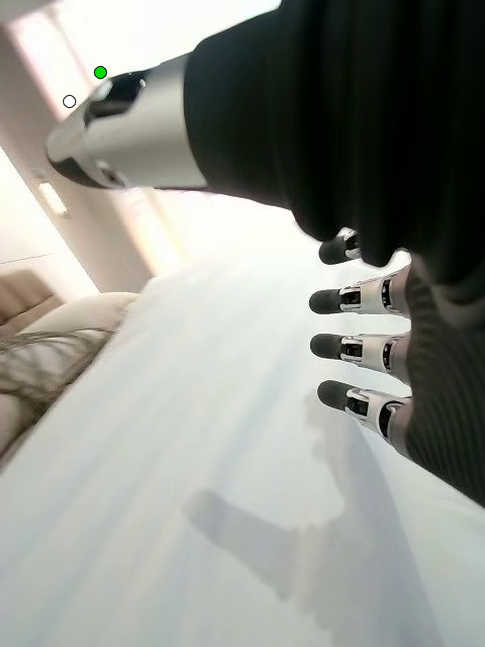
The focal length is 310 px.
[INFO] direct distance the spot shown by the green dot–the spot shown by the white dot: 0.28m.
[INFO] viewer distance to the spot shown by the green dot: 1.99m.
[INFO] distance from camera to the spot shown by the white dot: 2.01m.
